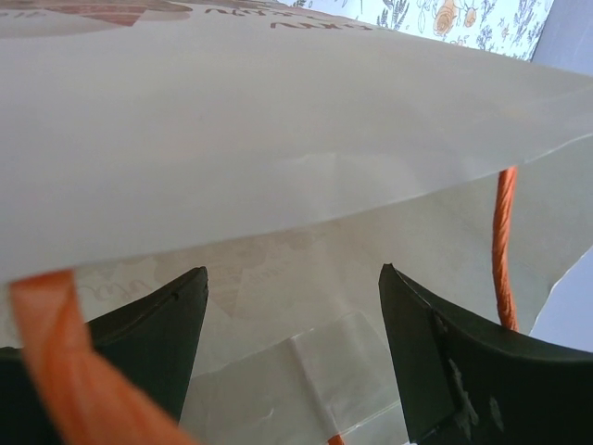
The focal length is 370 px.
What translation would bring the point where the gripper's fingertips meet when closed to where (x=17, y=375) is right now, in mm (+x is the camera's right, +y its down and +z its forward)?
(-36, 1, -100)

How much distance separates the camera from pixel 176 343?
0.11 m

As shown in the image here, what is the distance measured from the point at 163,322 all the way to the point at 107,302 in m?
0.09

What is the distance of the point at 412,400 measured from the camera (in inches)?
4.20

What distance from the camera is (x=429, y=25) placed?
365 mm

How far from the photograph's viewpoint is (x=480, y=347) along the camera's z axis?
6.9cm

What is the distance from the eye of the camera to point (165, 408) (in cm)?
10.2

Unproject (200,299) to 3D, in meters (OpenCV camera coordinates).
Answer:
(-0.037, 0.028, 0.139)

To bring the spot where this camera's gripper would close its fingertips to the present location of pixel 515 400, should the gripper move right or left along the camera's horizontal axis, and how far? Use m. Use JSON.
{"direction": "right", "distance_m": 0.036}

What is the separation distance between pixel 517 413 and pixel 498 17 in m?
0.48

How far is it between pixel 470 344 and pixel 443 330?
0.01 m

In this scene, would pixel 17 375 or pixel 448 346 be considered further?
pixel 448 346

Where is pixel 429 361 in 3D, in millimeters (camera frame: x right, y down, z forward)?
(34, 35, 94)

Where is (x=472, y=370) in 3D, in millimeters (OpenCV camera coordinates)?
(34, 28, 71)

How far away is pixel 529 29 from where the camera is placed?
44.0 cm

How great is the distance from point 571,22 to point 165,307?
0.58 metres

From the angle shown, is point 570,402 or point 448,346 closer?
point 570,402

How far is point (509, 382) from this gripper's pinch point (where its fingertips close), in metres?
0.10

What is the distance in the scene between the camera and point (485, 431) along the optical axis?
2.71 inches

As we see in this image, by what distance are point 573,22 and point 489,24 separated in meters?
0.13

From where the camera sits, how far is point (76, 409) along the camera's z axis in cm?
5.6

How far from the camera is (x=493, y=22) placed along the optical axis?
0.41 m

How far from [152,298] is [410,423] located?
86mm
